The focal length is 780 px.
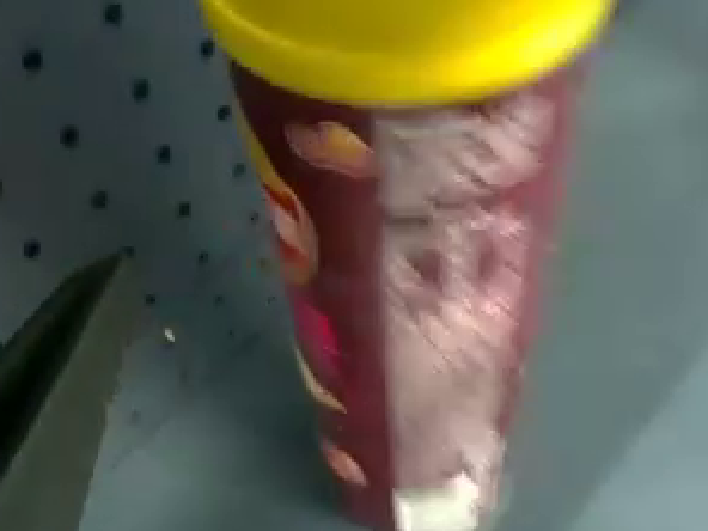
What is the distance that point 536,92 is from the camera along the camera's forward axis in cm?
12.9

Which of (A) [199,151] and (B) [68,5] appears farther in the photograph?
(A) [199,151]

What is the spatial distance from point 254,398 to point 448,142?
0.692ft

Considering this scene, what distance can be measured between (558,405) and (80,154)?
0.641ft

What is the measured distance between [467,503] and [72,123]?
0.170 m

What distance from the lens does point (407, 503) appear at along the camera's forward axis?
0.244 metres

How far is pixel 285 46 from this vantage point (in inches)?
4.78

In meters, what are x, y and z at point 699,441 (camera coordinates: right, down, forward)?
(0.130, 0.067, 0.289)

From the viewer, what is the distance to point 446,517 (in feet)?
0.838

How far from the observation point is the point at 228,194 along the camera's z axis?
295mm

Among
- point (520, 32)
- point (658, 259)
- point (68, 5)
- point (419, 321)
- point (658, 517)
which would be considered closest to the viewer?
point (520, 32)

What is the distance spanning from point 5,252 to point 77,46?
65 mm

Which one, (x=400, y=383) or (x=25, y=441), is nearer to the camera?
(x=25, y=441)

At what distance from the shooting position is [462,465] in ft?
0.748

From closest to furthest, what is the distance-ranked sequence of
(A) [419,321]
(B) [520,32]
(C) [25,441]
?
(C) [25,441] < (B) [520,32] < (A) [419,321]

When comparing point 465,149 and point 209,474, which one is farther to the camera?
point 209,474

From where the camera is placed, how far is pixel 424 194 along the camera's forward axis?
0.140 metres

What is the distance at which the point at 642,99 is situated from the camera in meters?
0.422

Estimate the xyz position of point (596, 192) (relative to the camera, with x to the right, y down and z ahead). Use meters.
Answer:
(0.117, -0.034, 0.379)

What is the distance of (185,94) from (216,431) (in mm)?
132

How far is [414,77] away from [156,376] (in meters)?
0.215

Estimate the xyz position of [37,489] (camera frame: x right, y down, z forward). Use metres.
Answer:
(-0.036, 0.025, 0.088)

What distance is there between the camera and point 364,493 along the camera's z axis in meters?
0.252
